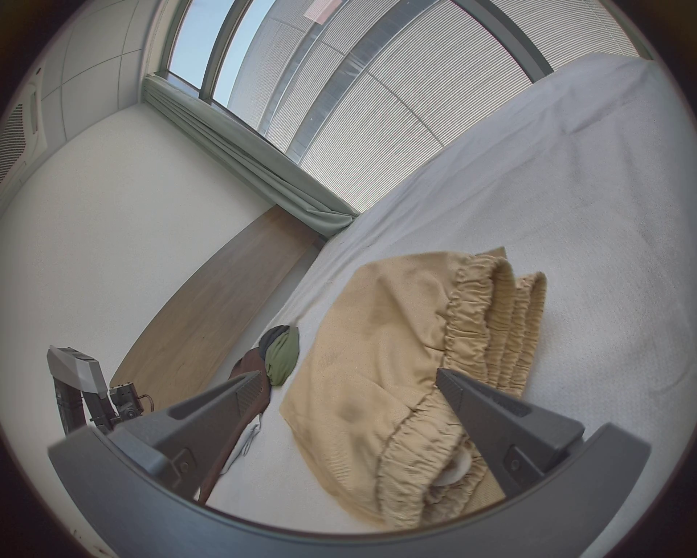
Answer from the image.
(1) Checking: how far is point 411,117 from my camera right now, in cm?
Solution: 73.7 cm
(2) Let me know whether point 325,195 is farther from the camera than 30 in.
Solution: Yep
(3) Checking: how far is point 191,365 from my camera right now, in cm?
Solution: 65.2 cm
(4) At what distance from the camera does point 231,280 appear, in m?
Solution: 0.913 m
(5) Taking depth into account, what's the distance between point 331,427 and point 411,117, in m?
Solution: 1.161 m
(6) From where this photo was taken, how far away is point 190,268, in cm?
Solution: 82.8 cm
